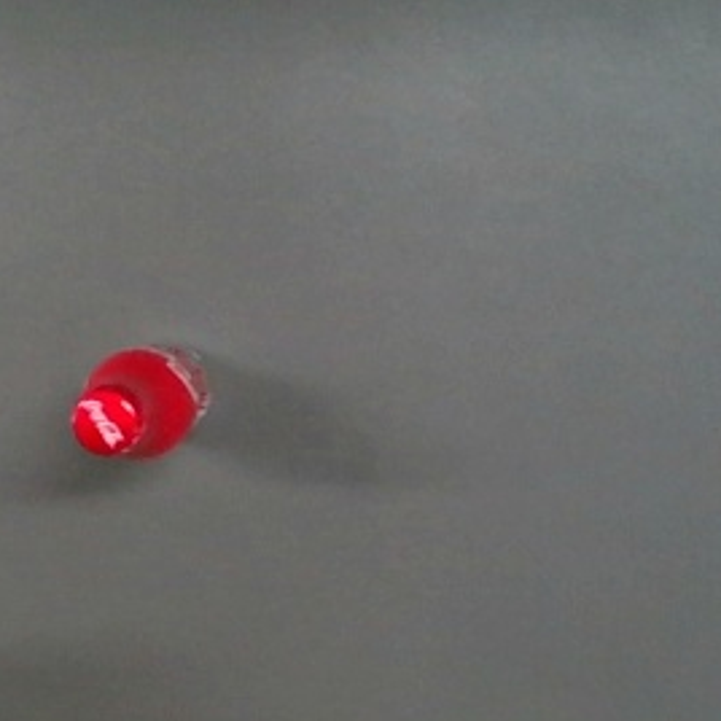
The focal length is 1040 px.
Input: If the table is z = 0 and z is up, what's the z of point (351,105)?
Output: 0.0 centimeters
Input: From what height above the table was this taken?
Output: 59.7 centimeters
